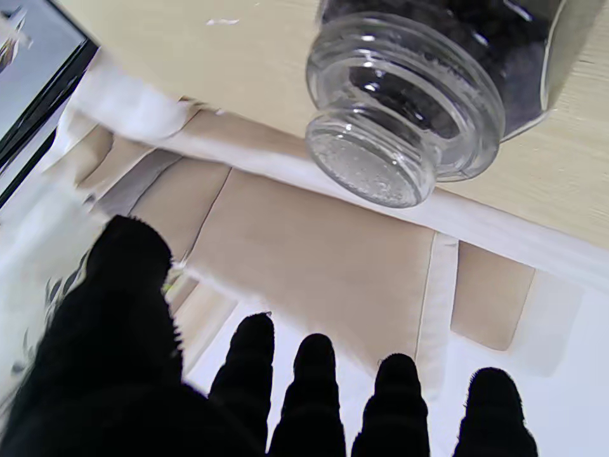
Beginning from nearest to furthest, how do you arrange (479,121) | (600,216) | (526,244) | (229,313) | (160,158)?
(479,121), (600,216), (526,244), (229,313), (160,158)

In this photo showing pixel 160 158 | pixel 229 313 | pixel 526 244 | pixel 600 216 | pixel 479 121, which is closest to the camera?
pixel 479 121

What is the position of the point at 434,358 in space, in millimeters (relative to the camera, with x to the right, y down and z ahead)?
(148, 148, 388)

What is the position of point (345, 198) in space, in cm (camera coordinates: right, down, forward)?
(6.3, -4.6, 53.2)

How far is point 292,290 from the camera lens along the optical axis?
0.484 m

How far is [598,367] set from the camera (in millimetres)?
343

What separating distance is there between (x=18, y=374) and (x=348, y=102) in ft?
2.548

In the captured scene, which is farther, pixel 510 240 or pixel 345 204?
pixel 345 204

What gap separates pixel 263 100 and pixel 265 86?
4.9 cm

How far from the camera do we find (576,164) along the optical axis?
1.045ft

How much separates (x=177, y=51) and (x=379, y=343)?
0.571 metres

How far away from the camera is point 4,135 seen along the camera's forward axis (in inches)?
98.43

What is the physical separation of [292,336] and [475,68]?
1.281ft

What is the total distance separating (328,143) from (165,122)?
805mm

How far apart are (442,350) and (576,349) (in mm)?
136

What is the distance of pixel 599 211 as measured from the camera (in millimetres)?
355

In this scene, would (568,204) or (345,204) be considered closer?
(568,204)

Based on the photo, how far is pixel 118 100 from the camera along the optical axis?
0.903 metres

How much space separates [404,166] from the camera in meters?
0.153

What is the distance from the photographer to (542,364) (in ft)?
1.175

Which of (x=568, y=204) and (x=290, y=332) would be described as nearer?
(x=568, y=204)

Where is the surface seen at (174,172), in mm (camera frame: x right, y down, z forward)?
(-265, -113, 713)

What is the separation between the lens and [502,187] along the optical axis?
1.365ft
